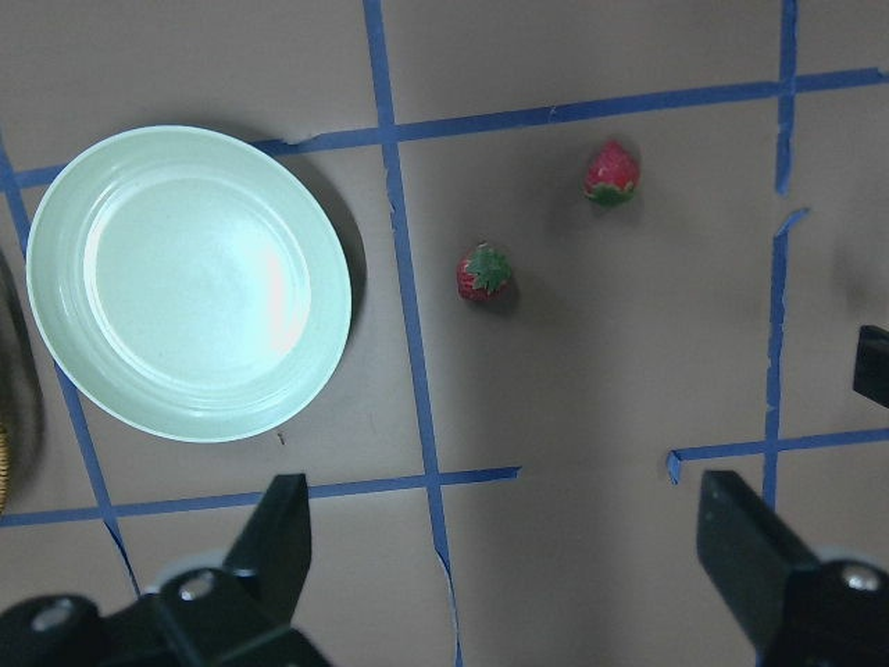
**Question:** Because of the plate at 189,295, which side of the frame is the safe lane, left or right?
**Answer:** Right

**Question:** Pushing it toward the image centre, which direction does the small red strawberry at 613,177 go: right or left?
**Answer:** Left

